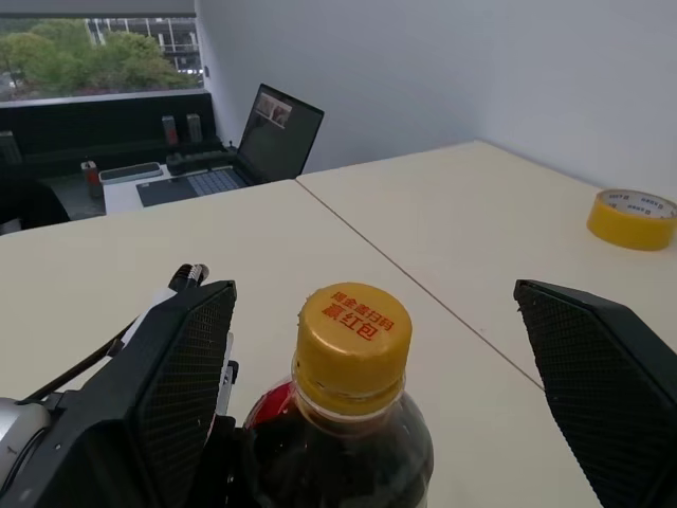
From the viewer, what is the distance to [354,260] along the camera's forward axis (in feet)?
1.525

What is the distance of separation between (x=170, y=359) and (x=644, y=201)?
0.626 meters

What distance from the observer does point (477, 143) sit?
825 millimetres

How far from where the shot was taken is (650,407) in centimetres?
6.1

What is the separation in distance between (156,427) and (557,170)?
31.06 inches

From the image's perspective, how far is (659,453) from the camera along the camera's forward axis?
0.059m

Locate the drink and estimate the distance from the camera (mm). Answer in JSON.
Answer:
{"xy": [349, 456], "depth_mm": 102}

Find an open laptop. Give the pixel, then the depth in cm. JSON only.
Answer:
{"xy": [277, 131], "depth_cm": 96.7}

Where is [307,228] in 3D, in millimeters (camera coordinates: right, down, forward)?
(-31, -36, 535)

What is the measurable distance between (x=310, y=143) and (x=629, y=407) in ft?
2.817

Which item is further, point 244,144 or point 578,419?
point 244,144

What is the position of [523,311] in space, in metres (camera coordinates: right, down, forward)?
(0.047, 0.014, 0.101)

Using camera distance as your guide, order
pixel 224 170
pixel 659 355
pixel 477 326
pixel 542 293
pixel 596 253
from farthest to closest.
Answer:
pixel 224 170
pixel 596 253
pixel 477 326
pixel 542 293
pixel 659 355

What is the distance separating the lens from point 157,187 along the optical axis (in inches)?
35.73

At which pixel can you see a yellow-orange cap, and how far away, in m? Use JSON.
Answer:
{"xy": [351, 333], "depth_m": 0.091}

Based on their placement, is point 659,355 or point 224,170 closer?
point 659,355

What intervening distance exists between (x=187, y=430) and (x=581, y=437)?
0.236 feet

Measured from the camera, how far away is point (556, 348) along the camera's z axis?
0.086 meters

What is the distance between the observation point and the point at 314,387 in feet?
0.311

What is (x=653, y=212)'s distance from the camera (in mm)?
506
